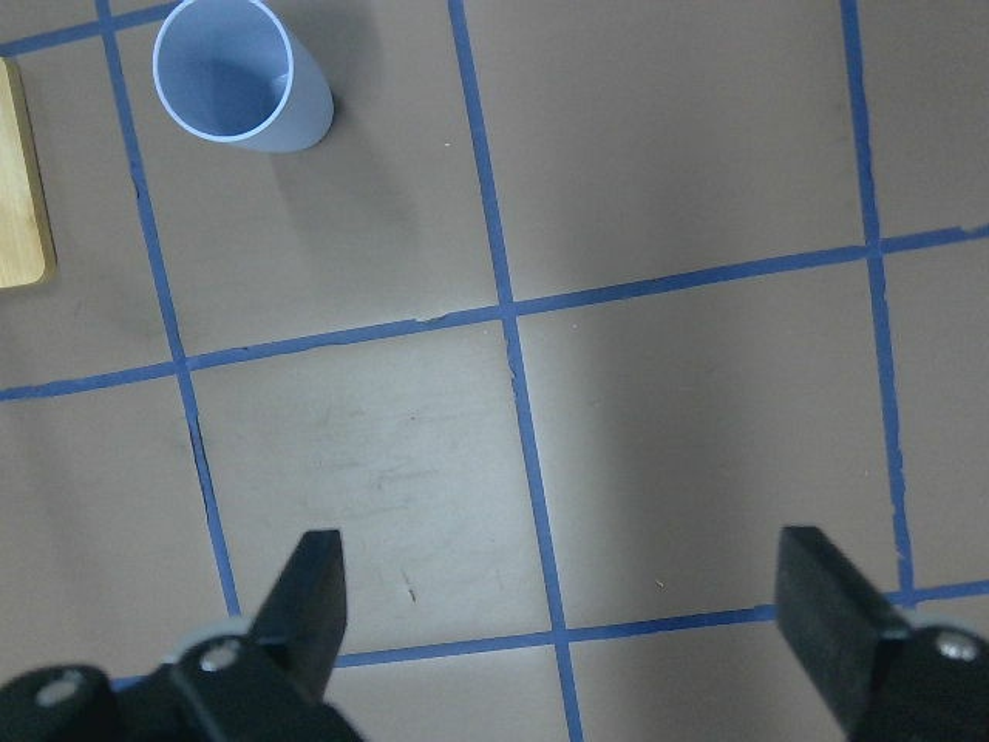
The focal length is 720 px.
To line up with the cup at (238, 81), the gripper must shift left.
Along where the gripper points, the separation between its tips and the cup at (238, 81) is 34.0 cm.
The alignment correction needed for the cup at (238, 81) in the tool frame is 19.2 cm left and 15.6 cm up.
